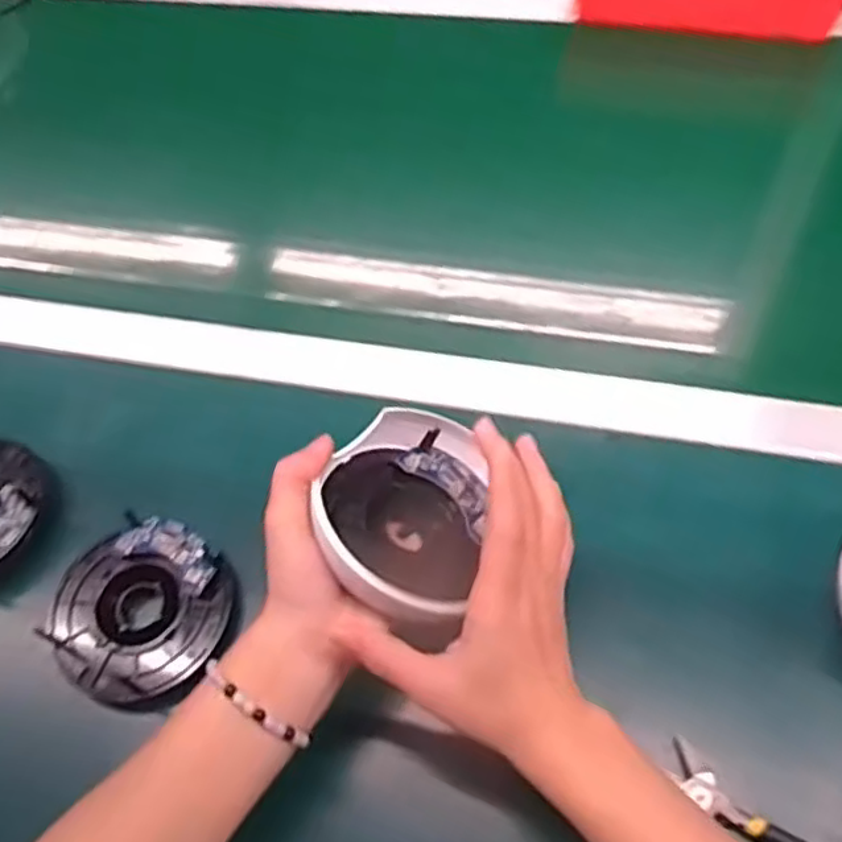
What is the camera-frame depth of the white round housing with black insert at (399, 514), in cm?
45.4
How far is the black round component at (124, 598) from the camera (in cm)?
46.0
